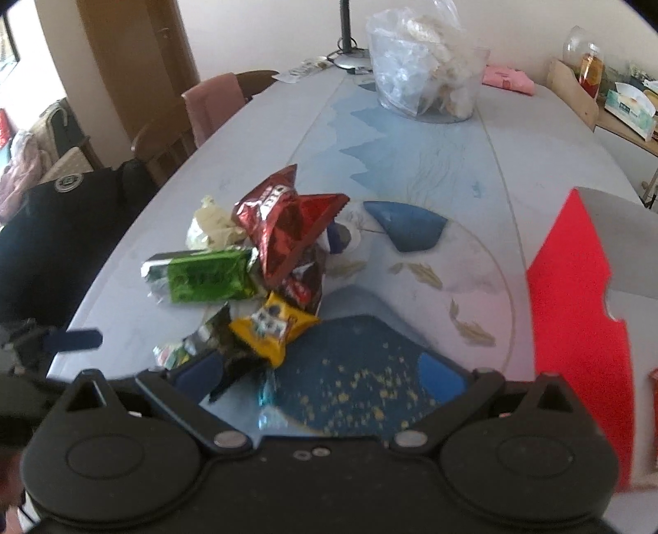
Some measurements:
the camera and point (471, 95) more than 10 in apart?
Yes.

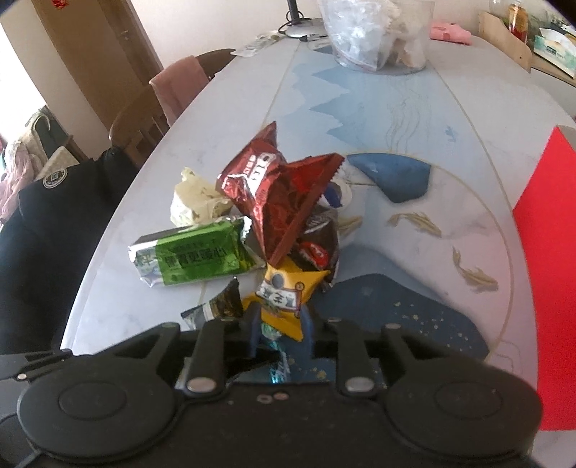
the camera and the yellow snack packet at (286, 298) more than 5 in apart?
Yes.

